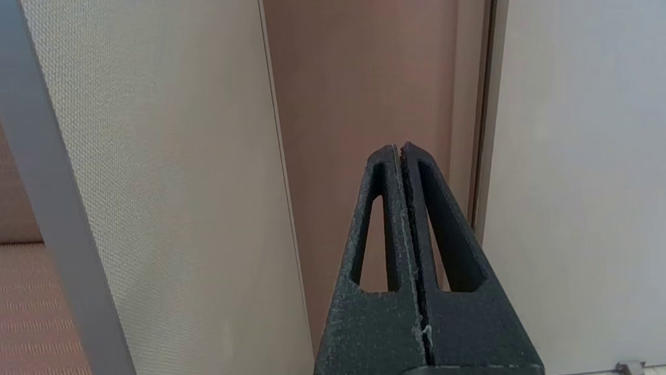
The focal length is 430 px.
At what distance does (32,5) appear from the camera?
0.144 m

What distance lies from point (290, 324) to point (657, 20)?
0.573m

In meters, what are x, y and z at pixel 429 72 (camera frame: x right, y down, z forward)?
(0.129, -0.154, 0.566)

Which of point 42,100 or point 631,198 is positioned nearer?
point 42,100

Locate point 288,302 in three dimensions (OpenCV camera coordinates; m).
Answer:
(-0.052, 0.133, 0.509)

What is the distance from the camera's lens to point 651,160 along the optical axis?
0.581 m

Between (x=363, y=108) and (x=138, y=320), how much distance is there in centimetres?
45.2

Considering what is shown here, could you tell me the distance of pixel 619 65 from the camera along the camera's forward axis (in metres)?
0.519

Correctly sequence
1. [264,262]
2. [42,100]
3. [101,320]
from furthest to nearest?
[264,262]
[101,320]
[42,100]

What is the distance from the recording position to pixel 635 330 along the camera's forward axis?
29.46 inches

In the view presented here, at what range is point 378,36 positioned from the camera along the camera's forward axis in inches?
21.45

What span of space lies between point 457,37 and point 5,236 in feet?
2.368

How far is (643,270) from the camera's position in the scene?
680mm

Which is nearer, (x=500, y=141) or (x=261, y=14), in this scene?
(x=261, y=14)

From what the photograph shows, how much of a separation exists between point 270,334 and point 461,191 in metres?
0.360

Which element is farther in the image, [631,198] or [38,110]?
[631,198]

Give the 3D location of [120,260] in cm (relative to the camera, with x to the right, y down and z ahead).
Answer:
(-8.6, 3.0, 18.0)

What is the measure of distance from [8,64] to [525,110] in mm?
549

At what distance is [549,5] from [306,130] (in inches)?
13.52

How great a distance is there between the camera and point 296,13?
21.02 inches

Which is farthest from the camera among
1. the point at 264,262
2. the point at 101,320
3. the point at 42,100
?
the point at 264,262

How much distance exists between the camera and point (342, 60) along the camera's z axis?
0.562 meters

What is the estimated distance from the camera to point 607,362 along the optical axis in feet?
2.608
